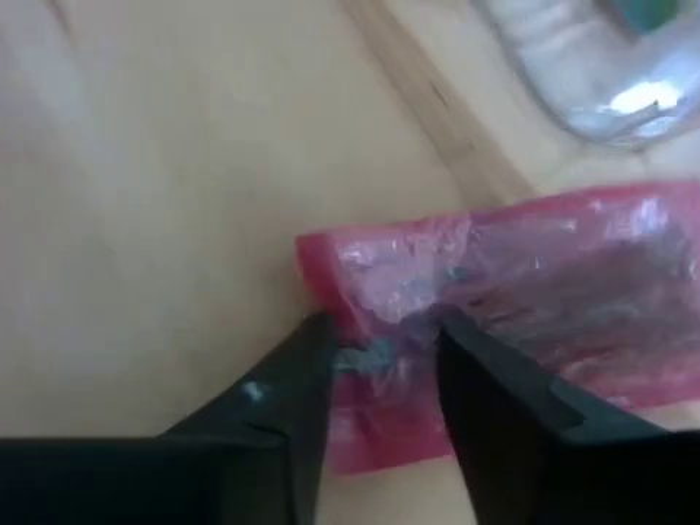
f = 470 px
Given 22 centimetres, is point x=353, y=461 nearer the camera than that? Return a boolean.

True

Point x=145, y=270 — depth? I need it in centimetres. Roughly is fine. Spell it out.

Ten centimetres

Under 6 centimetres from the camera, point x=665, y=92? Return a boolean.

False

Estimate depth: point x=414, y=422. I need it in centimetres. Roughly is fine. Spell it out.

Ten centimetres

